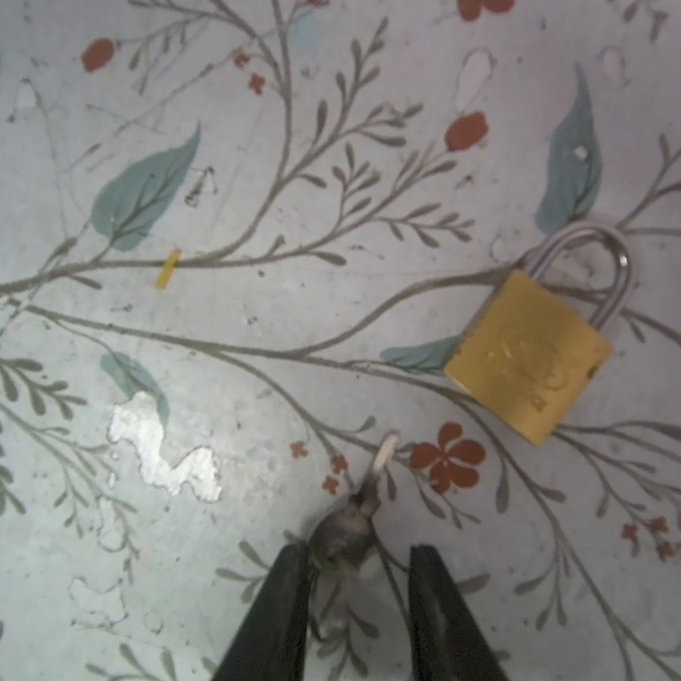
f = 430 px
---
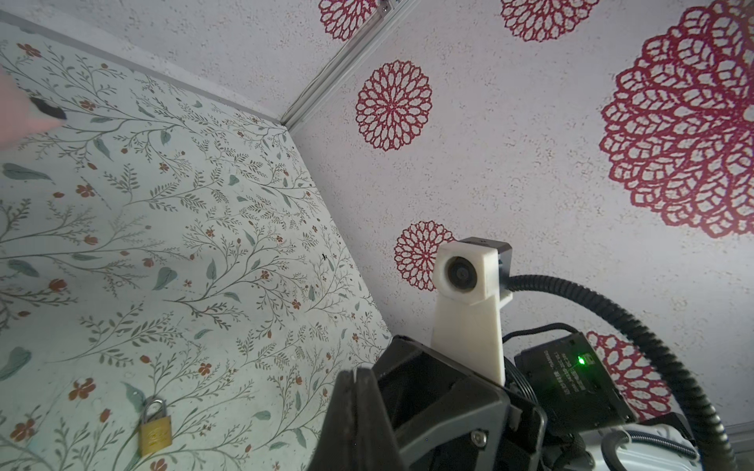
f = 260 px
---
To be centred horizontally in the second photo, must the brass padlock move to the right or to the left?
right
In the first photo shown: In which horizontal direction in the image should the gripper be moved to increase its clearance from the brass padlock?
left
